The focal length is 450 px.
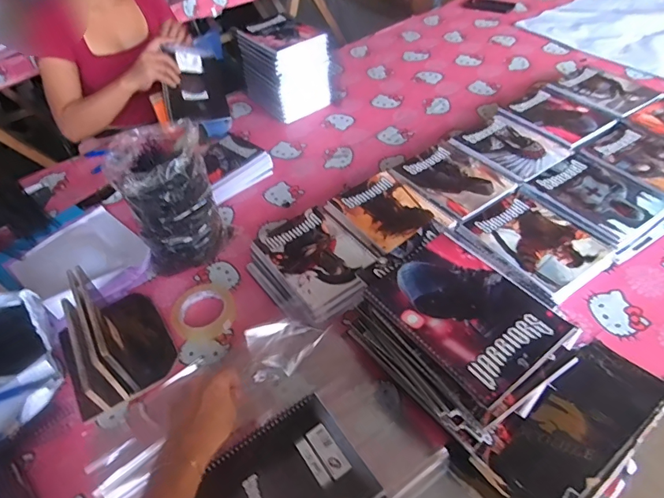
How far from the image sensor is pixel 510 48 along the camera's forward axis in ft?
4.743

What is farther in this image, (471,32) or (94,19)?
(471,32)

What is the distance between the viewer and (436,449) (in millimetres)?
616

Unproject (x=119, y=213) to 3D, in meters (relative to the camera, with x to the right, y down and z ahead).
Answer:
(-0.470, -0.078, 0.997)

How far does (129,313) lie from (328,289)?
35.6 cm

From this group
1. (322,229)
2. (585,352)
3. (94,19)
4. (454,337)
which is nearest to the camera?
(454,337)

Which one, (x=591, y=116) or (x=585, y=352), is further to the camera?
(x=591, y=116)

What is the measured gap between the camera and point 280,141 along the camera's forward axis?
1168 mm

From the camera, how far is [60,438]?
0.667 meters

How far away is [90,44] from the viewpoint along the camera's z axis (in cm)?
119.1

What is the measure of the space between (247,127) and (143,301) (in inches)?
23.96

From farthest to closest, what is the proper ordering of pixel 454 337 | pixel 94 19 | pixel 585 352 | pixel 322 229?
pixel 94 19, pixel 322 229, pixel 585 352, pixel 454 337

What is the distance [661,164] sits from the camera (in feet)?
2.977

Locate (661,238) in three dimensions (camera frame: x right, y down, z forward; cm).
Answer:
(60.6, -2.0, 82.9)

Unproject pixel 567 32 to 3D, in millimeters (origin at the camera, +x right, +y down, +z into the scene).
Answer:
(766, -702, 1465)

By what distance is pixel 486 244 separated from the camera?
0.788 meters

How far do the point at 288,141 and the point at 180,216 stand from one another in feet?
1.607

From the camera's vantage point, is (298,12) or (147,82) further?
(298,12)

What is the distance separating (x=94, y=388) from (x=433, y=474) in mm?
492

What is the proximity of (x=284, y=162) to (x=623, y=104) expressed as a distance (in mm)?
817

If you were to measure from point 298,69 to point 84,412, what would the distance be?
879 mm

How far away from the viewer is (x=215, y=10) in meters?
2.178

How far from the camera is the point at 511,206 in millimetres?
849
